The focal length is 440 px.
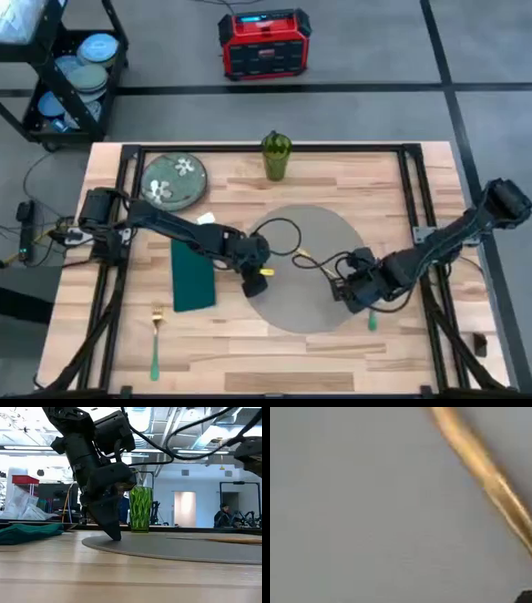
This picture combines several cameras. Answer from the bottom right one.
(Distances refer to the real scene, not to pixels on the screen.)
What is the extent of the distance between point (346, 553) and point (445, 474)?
48 millimetres

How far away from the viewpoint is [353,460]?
6.50 inches

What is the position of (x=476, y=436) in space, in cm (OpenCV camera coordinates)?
(2.5, -2.3, 14.5)

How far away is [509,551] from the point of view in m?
0.143

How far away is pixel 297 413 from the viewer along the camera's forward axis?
0.173 meters

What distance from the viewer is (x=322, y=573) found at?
0.174m

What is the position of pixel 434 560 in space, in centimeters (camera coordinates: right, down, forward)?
(1.2, 1.9, 15.5)

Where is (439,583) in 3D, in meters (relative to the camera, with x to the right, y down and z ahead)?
(0.014, 0.027, 0.155)

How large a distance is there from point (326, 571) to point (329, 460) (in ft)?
0.133

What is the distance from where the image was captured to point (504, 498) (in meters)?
0.143

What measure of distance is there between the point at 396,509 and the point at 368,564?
23mm

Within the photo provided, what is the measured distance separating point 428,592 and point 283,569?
5.9 cm

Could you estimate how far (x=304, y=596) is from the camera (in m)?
0.178

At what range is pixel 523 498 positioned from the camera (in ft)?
0.459

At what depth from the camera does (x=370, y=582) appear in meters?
0.166

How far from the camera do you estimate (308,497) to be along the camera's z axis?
0.571 ft
